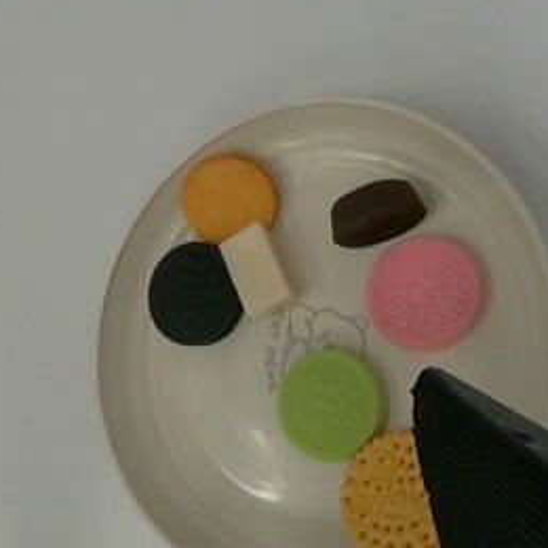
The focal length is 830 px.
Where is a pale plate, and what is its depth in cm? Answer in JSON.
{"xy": [146, 452], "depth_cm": 36.6}
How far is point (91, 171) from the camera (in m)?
0.43
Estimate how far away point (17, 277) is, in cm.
44.9
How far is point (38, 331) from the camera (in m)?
0.43
